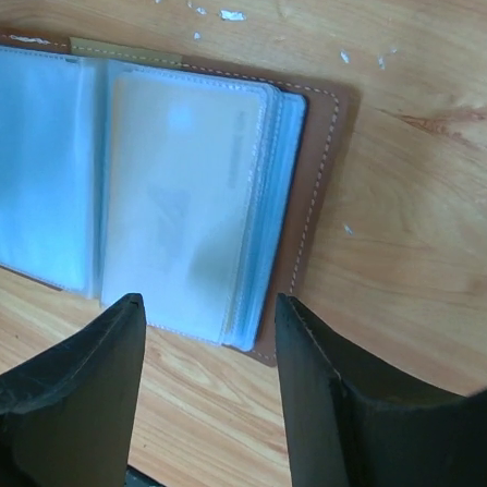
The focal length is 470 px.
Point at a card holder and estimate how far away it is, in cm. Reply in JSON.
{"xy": [137, 163], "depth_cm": 16.6}
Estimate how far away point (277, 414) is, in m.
0.19
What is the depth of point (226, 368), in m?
0.20
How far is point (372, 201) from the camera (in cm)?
15.1
